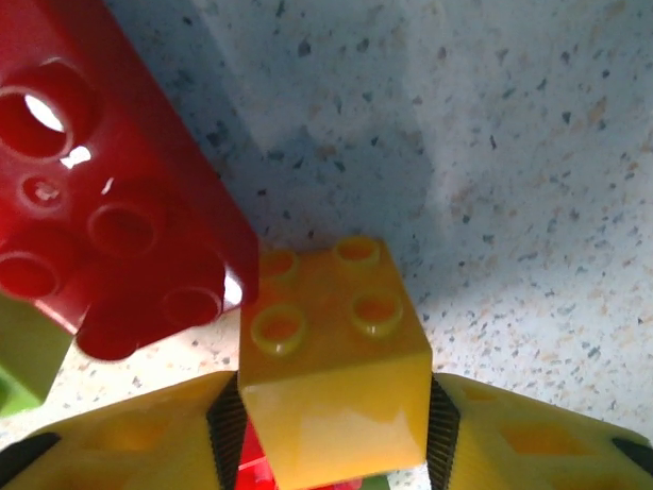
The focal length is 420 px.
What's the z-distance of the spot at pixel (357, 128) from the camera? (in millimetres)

75 mm

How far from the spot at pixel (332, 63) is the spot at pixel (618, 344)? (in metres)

0.126 m

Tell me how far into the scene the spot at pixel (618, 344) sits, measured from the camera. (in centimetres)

12.9 cm

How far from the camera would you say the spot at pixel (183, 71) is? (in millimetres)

65 mm

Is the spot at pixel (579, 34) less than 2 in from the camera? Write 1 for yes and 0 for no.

0

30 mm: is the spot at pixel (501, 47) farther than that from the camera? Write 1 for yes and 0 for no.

1

